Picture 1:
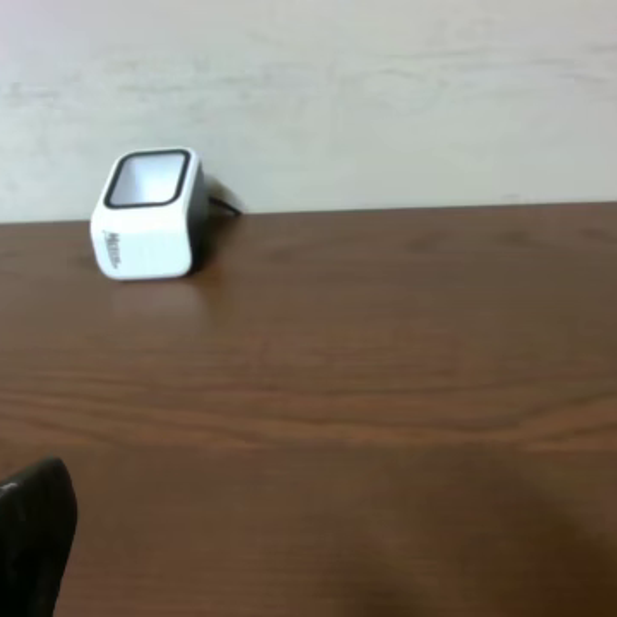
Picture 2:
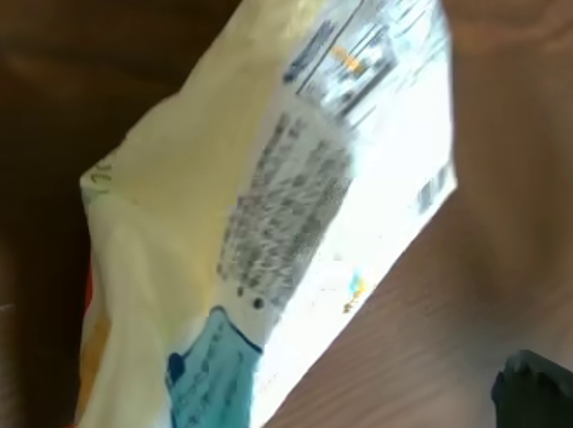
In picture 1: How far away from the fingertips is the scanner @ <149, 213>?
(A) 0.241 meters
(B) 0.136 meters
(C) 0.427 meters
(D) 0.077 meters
C
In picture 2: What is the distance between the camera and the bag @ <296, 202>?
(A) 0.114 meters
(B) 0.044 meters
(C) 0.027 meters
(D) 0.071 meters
A
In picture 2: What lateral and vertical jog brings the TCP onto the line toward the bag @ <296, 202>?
Right by 0.018 meters, then up by 0.019 meters.
